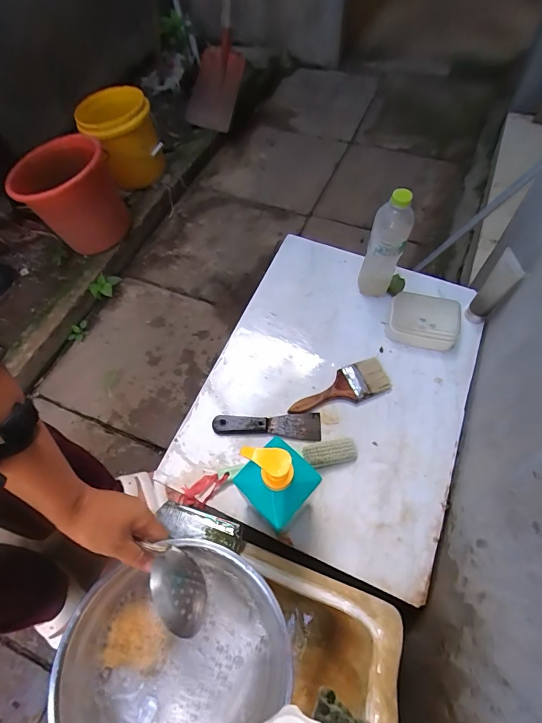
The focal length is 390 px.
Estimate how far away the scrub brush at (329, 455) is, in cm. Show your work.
Edges: (303, 457), (356, 447)
True size parallel to the image plane ≈ 8.9 cm
Apparent size = √((356 - 303)² + (457 - 447)²) = 54 px
Distance = focal length × true size / apparent size = 390 × 8.9 / 54 = 64.3 cm
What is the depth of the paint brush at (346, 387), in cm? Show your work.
Edges: (287, 410), (386, 373)
True size parallel to the image plane ≈ 19.0 cm
Apparent size = √((386 - 287)² + (410 - 373)²) = 106 px
Distance = focal length × true size / apparent size = 390 × 19.0 / 106 = 69.9 cm
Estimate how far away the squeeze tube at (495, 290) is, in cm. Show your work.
Edges: (517, 258), (473, 322)
True size parallel to the image plane ≈ 14.3 cm
Apparent size = √((517 - 473)² + (322 - 258)²) = 78 px
Distance = focal length × true size / apparent size = 390 × 14.3 / 78 = 71.5 cm
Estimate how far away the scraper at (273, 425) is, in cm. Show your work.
Edges: (211, 426), (320, 426)
True size parallel to the image plane ≈ 18.7 cm
Apparent size = 320 - 211 = 109 px
Distance = focal length × true size / apparent size = 390 × 18.7 / 109 = 66.9 cm
